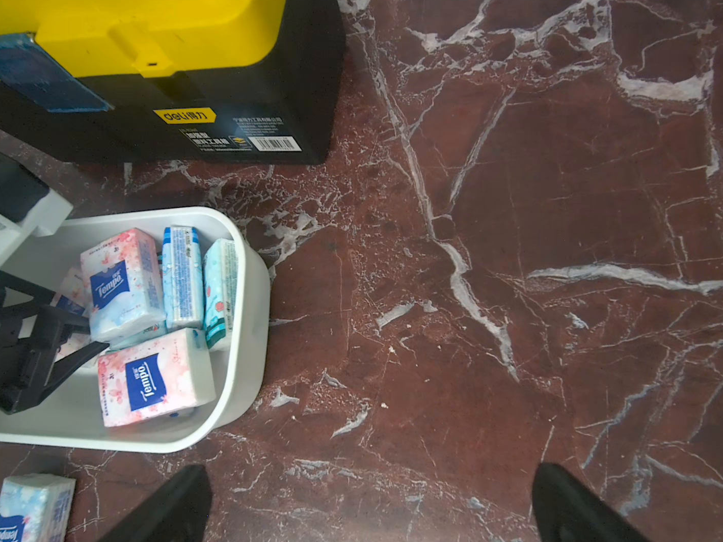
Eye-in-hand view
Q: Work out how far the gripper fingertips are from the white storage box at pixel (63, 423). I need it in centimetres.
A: 30.5
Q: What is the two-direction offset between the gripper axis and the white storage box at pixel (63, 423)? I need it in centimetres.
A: left by 24.4, down by 12.5
